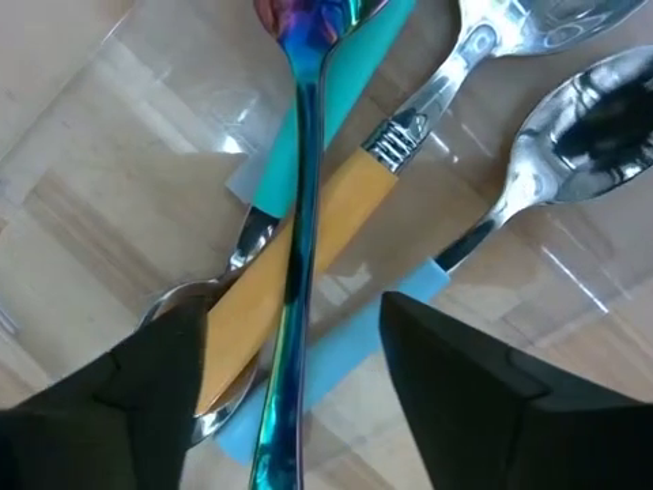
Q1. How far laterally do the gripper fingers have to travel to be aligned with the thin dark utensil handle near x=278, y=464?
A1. 0.6 centimetres left.

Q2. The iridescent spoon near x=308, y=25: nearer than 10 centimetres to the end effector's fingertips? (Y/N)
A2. Y.

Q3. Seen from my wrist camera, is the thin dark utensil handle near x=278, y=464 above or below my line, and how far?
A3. 4.7 centimetres down.

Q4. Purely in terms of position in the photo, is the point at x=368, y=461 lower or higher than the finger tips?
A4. Lower.

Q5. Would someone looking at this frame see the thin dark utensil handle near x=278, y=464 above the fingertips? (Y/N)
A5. N.

